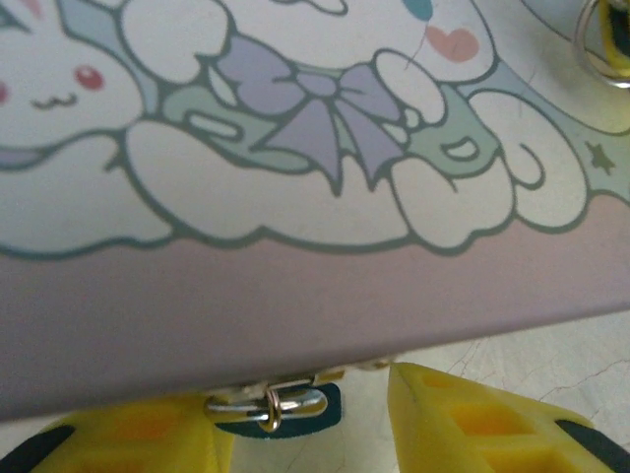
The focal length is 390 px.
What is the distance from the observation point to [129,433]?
0.221 feet

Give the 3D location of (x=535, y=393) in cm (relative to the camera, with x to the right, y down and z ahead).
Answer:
(7.8, 5.4, 13.3)

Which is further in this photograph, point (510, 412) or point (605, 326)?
point (605, 326)

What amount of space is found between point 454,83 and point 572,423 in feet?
0.187

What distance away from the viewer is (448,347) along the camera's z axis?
12.6 centimetres

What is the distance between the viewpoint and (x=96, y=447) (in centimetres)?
5.7

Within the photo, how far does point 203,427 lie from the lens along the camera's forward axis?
2.56 inches

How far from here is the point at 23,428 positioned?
8.0cm

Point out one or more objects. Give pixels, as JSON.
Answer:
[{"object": "padlock", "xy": [286, 406]}]

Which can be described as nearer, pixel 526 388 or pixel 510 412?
pixel 510 412

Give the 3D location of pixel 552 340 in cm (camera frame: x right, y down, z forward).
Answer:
(9.2, 3.9, 14.5)

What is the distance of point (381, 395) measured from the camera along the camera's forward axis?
112mm

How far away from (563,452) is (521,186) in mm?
39

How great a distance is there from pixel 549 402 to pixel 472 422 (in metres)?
0.087

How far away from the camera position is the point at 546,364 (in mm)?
140

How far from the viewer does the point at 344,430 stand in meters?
0.104

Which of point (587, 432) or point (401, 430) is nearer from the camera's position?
point (587, 432)

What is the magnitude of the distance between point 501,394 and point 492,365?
0.214 feet
